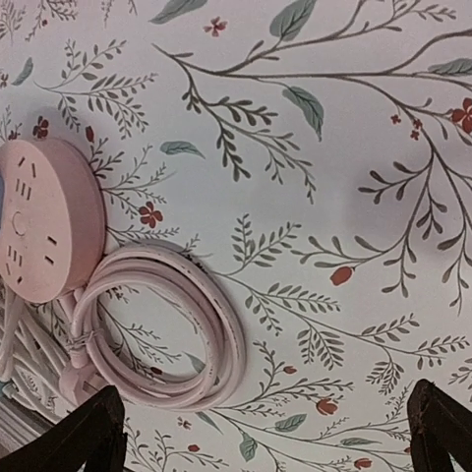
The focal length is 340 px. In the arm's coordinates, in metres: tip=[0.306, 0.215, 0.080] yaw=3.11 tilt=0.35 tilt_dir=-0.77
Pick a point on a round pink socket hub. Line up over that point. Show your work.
Round pink socket hub: at (47, 248)
Going straight down, the gripper lands at: (302, 312)
Error right in the image ≈ -0.135 m
Error up in the image ≈ 0.034 m
Image right, in the arm's axes = (cos(yaw), sin(yaw)) = (cos(3.11), sin(3.11)) = (-1.000, 0.032)
Image up, in the arm's axes = (-sin(yaw), cos(yaw)) = (-0.032, -1.000)
Move = error right × image right + error up × image up = -0.135 × (-1.000, 0.032) + 0.034 × (-0.032, -1.000) = (0.134, -0.038) m
Target = tip + move = (0.306, 0.215) + (0.134, -0.038) = (0.440, 0.177) m
Length of the move = √(0.134² + (-0.038)²) = 0.139 m
Already lined up (within 0.02 m)? 0.139 ≥ 0.02, so no
